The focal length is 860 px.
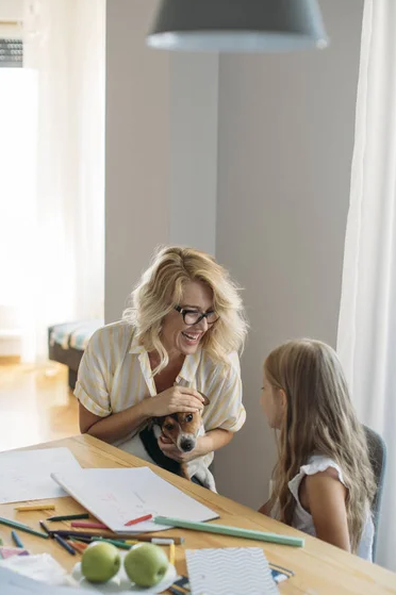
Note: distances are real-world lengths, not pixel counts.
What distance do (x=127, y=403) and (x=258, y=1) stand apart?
143 cm

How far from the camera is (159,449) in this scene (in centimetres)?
240

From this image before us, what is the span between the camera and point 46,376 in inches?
239

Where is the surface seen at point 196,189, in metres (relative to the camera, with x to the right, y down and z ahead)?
(-0.01, -0.40, 3.21)

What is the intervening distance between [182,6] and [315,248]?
1677 millimetres

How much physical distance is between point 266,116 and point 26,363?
3.85 meters

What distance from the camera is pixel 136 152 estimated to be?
126 inches

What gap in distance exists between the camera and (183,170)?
3142 mm

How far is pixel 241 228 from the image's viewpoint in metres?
3.23

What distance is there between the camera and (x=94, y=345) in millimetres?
2503

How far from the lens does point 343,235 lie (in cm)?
285

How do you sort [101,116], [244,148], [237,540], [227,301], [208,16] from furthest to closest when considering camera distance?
[101,116] → [244,148] → [227,301] → [237,540] → [208,16]

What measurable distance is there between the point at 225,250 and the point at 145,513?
1617 mm

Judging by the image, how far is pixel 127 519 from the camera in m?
1.81

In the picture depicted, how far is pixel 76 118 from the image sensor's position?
620 centimetres

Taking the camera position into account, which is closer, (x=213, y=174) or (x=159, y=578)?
(x=159, y=578)

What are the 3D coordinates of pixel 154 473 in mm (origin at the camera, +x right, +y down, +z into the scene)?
(-106, 431, 2110)

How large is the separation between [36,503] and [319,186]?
151 centimetres

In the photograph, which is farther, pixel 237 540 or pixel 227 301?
pixel 227 301

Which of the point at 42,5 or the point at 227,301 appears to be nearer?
the point at 227,301

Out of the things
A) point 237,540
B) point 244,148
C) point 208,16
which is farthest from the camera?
point 244,148

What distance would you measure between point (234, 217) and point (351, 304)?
2.47 feet

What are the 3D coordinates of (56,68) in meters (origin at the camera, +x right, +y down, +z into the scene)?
(-1.01, -1.64, 6.18)
